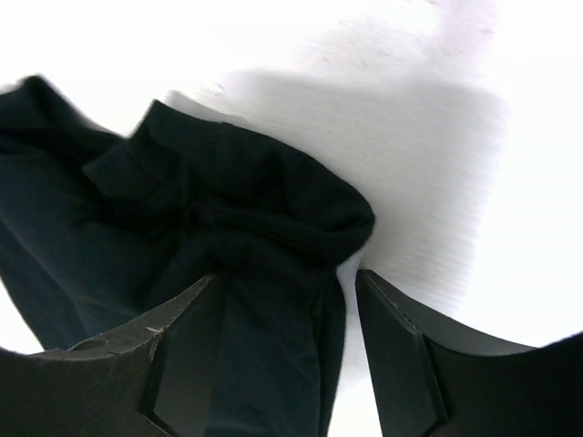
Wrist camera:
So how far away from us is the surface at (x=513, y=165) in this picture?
119 mm.

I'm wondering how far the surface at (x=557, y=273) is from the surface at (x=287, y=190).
106 mm.

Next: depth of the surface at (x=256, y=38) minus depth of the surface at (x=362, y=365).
-53 mm.

